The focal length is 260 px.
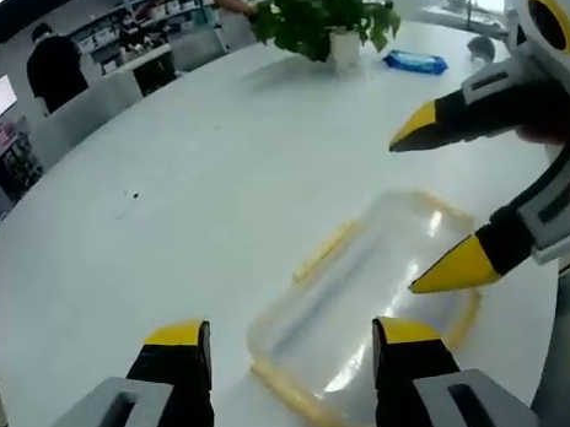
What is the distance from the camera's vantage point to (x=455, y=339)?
0.571 ft

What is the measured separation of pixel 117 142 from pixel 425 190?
717 millimetres

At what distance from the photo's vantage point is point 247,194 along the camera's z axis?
1.124 ft

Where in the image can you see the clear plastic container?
(375,304)

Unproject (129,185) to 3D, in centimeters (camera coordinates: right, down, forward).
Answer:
(-28.8, -4.7, 41.9)

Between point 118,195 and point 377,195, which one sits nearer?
point 377,195

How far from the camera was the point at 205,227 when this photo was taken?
31.6cm

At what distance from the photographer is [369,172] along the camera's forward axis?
329 mm

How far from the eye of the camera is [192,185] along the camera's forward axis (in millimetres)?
378

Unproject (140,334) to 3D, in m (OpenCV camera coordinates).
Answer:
(-0.156, 0.133, 0.228)

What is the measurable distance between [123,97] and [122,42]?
128.63 inches

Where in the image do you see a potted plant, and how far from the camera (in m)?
(322, 14), 0.445 m

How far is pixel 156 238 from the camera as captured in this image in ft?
1.04

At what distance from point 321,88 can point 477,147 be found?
360 mm

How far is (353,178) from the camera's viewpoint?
32.7cm

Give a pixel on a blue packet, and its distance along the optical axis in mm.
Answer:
(413, 61), 546 mm

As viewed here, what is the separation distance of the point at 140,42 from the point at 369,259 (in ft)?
14.03

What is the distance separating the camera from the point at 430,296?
20.7 centimetres

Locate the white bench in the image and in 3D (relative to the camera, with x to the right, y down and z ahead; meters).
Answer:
(172, 214), at (-0.159, 0.002, 0.344)

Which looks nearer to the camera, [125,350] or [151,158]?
[125,350]
